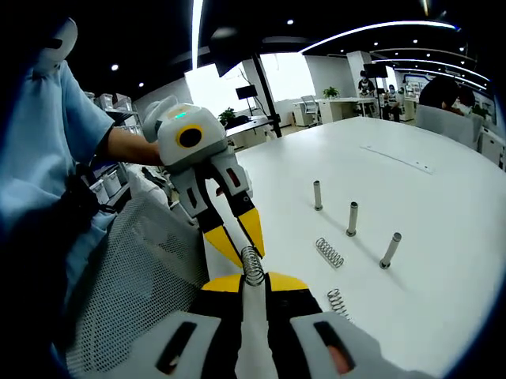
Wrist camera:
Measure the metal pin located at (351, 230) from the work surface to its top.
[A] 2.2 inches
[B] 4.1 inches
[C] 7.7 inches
A
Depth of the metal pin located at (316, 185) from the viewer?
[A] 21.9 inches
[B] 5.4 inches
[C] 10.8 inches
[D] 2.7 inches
C
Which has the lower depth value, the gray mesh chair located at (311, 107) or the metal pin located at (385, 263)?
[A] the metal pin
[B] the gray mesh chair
A
